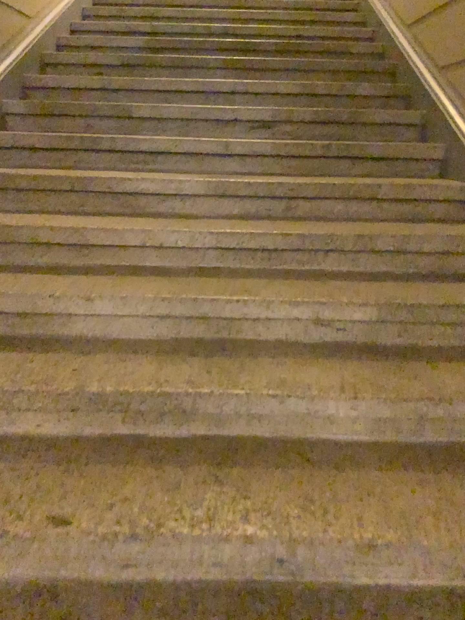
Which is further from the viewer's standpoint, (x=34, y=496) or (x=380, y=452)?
(x=380, y=452)

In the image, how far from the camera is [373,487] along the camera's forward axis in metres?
1.22

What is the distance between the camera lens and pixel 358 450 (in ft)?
4.43

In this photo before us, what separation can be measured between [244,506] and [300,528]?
0.13 meters

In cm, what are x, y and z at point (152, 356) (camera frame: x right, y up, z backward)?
(-24, -16, -155)

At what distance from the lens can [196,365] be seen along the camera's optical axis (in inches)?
58.5

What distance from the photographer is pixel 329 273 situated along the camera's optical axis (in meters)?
1.85

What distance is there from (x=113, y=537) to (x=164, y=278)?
35.5 inches

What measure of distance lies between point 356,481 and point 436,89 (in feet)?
6.58

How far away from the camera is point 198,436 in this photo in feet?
4.50

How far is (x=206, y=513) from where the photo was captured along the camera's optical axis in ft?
3.63

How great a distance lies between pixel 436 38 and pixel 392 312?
1.74 m

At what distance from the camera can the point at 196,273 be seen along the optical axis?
182 cm

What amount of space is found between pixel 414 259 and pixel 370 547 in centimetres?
110

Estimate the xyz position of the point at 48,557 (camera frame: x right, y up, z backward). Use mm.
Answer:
(-382, -530, -1067)

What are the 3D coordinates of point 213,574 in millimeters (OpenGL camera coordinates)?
(-40, -584, -1103)

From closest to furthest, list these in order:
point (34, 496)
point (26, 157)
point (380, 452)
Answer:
point (34, 496) → point (380, 452) → point (26, 157)

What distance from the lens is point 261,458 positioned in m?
1.31

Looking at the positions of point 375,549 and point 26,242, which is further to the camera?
point 26,242

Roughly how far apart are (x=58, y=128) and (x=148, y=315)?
1.40 metres

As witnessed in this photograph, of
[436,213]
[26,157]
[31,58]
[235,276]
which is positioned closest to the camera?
[235,276]

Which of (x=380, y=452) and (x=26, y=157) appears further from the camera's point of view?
(x=26, y=157)

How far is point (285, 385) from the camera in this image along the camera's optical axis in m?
1.39
